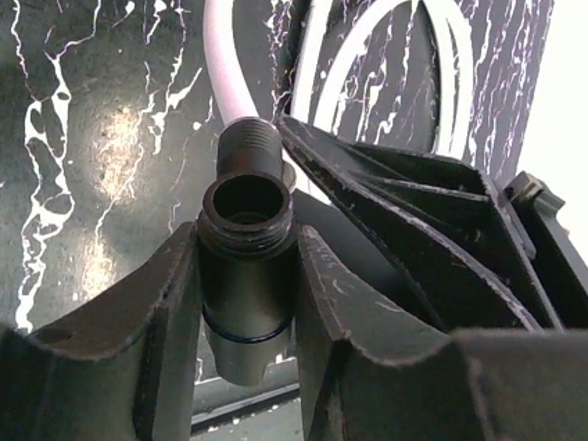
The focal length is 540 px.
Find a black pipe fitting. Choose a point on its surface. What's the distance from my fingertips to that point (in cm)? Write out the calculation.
Where the fingertips would meet: at (246, 232), depth ≈ 14.9 cm
Black pipe fitting: at (233, 243), depth ≈ 11.9 cm
Ahead = object depth - fingertip depth = 11.9 - 14.9 = -3.0 cm
Right of the fingertips ≈ -0.2 cm
Down from the fingertips ≈ -0.1 cm
Straight-line distance = √(ahead² + right² + down²) = √((-3.0)² + (-0.2)² + (-0.1)²) = 3.0 cm
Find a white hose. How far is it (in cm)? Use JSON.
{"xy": [233, 100], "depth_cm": 31.2}
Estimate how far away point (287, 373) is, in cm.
50.9
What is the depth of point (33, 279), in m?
0.307
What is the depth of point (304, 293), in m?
0.110
